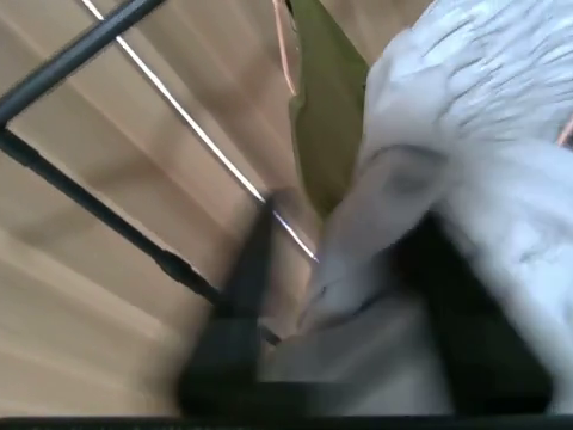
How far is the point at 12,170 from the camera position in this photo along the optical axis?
631 millimetres

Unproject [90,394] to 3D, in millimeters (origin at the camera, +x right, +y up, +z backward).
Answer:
(-480, -440, -970)

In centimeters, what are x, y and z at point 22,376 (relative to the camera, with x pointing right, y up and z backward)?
(-56.7, -34.8, -85.9)

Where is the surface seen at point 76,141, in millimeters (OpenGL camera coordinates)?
(-339, 119, -647)

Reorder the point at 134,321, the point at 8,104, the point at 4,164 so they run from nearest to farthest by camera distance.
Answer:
the point at 8,104, the point at 4,164, the point at 134,321

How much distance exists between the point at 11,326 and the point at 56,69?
0.615 metres

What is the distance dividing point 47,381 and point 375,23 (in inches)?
40.46

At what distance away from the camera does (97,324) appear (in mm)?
864

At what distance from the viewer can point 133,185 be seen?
0.725 meters

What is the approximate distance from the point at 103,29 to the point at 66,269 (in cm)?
52.3

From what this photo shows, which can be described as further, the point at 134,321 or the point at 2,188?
the point at 134,321

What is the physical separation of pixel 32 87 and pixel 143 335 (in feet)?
2.202

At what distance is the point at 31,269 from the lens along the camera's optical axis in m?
0.735

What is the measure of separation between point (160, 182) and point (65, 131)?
173mm

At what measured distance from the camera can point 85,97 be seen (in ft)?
2.018

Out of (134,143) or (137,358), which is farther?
(137,358)

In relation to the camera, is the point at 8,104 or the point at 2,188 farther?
the point at 2,188

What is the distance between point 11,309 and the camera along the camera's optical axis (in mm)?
767

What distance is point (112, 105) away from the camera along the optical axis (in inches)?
25.01

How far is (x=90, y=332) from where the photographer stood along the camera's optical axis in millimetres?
870

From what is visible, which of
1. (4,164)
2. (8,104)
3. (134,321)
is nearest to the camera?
(8,104)

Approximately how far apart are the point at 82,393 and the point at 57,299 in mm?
314

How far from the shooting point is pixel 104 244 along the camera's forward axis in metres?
0.755
